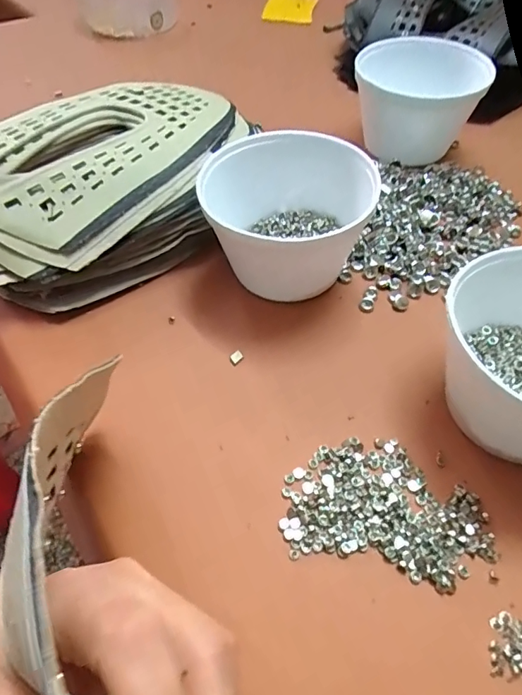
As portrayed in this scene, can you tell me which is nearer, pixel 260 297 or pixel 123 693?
pixel 123 693

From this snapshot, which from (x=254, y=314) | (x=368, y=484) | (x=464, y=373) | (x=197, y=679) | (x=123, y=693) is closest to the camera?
(x=123, y=693)

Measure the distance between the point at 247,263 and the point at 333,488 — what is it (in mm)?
170

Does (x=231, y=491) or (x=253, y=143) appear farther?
(x=253, y=143)

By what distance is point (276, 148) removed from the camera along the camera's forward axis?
1.235 ft

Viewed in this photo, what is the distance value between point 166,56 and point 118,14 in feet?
0.394

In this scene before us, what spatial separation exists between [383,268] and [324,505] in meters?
0.208

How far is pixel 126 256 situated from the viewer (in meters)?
0.370

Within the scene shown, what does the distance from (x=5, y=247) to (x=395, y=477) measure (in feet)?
1.012

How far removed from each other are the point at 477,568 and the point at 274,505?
4.50 inches

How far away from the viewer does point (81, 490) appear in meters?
0.288

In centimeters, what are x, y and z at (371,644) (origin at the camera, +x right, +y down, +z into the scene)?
(5.5, 14.9, 24.3)

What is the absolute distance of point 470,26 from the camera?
537 mm

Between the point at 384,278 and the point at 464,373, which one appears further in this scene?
the point at 384,278

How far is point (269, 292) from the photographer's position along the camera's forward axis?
376 millimetres

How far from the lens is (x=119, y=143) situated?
1.238ft

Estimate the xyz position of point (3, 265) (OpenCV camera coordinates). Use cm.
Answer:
(-18.5, -5.9, 35.0)

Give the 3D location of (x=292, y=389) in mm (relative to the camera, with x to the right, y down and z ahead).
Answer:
(21, 29, 332)

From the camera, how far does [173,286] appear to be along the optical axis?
0.387 metres

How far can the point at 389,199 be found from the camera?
439 millimetres

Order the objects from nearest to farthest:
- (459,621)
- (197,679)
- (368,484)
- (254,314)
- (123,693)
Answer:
(123,693) → (197,679) → (459,621) → (368,484) → (254,314)

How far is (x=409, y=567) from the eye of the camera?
0.262m

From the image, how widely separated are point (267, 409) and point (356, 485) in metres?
0.074
